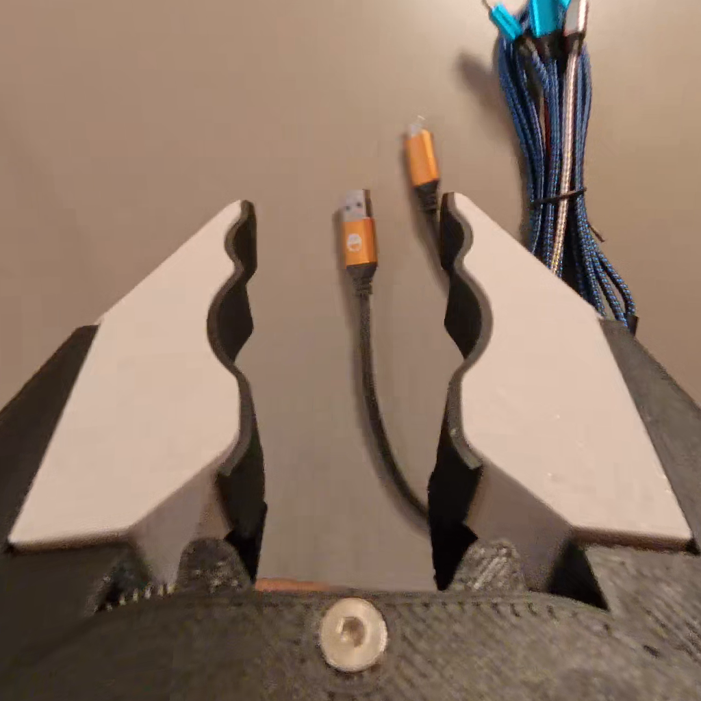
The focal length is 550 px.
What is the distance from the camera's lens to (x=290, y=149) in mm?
219

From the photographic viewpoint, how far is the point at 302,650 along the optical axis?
5.5 centimetres

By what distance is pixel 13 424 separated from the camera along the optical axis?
78 millimetres

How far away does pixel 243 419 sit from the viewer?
0.079 metres

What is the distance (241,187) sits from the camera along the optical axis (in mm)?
219

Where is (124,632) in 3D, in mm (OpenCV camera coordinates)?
(-21, 25, 56)

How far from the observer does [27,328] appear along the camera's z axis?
0.218 metres

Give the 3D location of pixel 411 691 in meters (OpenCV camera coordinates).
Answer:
(0.005, 0.028, 0.052)

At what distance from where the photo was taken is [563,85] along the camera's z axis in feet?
0.674

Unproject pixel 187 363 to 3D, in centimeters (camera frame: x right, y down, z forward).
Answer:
(-2.5, 0.1, 8.7)

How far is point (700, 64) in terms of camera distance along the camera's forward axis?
0.719 feet

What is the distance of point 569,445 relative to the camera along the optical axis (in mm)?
75
